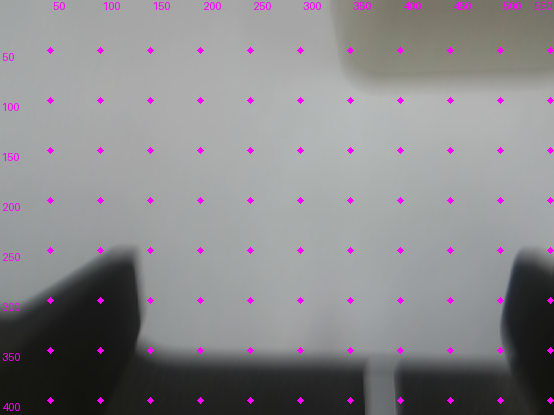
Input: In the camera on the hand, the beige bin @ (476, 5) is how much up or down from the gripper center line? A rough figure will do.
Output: 44 millimeters up
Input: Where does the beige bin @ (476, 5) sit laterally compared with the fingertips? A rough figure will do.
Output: 119 millimeters right
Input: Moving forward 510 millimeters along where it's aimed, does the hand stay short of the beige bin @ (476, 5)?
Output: No
